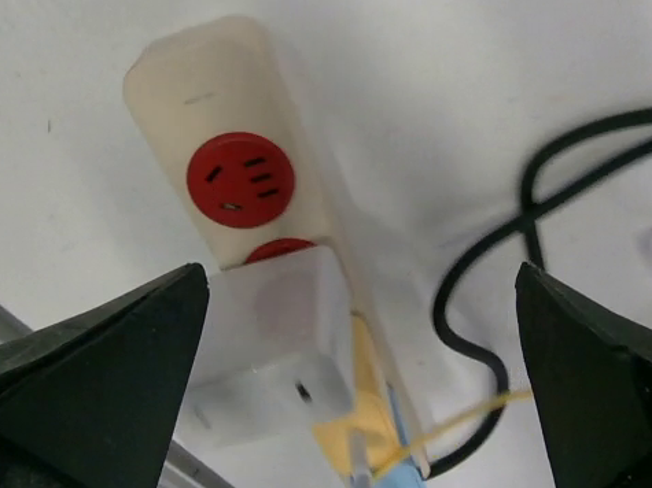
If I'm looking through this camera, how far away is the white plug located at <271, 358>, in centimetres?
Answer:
16.2
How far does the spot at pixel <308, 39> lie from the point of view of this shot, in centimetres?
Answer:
19.1
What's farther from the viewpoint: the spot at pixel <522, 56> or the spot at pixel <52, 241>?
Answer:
spot at pixel <52, 241>
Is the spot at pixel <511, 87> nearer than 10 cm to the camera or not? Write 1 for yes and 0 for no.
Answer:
0
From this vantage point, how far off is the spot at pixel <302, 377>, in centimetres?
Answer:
16.0
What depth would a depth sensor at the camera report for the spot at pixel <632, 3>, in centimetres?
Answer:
18.8
